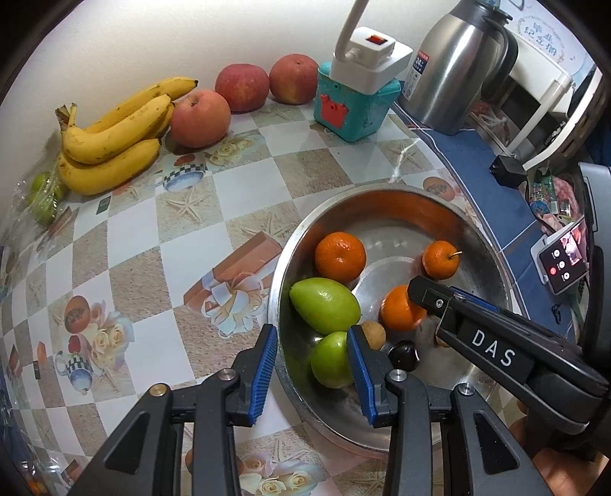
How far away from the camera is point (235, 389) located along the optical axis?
6.9 cm

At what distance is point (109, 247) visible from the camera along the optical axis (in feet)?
0.583

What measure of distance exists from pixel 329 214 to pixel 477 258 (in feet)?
0.540

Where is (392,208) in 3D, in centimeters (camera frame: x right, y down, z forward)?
(7.9, -5.8, 20.8)

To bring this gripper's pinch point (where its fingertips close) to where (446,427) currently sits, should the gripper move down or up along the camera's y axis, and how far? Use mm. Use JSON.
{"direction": "down", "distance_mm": 23}

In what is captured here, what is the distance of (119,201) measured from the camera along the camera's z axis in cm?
19.6

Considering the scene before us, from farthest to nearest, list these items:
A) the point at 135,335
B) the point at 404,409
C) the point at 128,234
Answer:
the point at 128,234 → the point at 135,335 → the point at 404,409

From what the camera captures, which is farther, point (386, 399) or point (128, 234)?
point (128, 234)

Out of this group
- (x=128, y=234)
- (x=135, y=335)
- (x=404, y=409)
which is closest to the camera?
(x=404, y=409)

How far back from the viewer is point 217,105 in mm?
194

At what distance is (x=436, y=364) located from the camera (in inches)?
7.15

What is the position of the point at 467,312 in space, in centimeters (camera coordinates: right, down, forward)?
(6.3, 1.7, 7.6)

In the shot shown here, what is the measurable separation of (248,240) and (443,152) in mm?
310

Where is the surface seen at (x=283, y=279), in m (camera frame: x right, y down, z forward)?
(-0.018, 0.007, 0.160)

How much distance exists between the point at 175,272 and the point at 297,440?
6.88 inches

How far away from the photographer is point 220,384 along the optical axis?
0.220 ft

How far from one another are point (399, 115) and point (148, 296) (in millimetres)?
417

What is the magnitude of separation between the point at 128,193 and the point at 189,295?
0.507 feet

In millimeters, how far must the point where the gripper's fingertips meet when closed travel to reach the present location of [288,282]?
44

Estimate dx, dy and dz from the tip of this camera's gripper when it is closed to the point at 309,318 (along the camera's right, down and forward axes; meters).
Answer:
(0.000, -0.001, 0.025)

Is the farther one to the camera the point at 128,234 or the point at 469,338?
the point at 128,234

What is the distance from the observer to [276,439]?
5.85 inches

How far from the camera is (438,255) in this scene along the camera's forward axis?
0.615ft

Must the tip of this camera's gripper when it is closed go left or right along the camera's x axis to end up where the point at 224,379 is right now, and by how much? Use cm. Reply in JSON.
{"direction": "left", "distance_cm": 2.9}

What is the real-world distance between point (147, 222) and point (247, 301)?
0.134 m

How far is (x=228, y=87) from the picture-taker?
217mm
